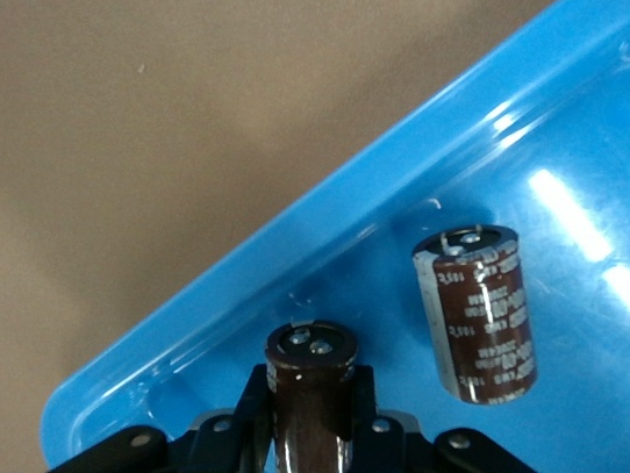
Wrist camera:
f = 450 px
Is the surface at column 247, row 242 nearer the camera than the surface at column 607, row 30, or is it the reverse?
the surface at column 607, row 30
which of the surface at column 287, row 377 and the surface at column 420, row 167 does the camera see from farther away
the surface at column 287, row 377
Need to know if the surface at column 493, row 289 is further from the camera than the surface at column 87, row 49. Return a boolean.
false
What's the spatial distance between the surface at column 493, row 289 and the surface at column 393, row 270?
0.039 meters
